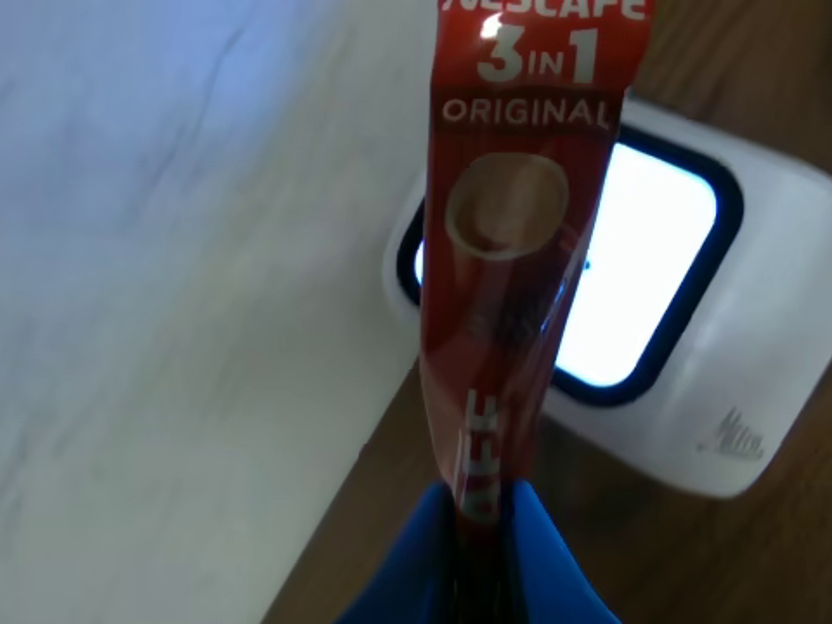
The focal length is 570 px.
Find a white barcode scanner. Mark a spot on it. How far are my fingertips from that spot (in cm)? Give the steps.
Where the fingertips would meet: at (468, 511), depth ~ 9.5 cm
White barcode scanner: at (734, 260), depth ~ 14.3 cm
Forward = object depth - fingertip depth = 14.3 - 9.5 = 4.8 cm
Right of the fingertips ~ 6.7 cm
Down from the fingertips ~ -4.7 cm
Straight-line distance = sqrt(forward**2 + right**2 + down**2) = sqrt(4.8**2 + 6.7**2 + (-4.7)**2) = 9.5 cm
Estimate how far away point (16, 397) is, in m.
0.18
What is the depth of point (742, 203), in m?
0.14
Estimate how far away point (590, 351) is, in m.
0.15
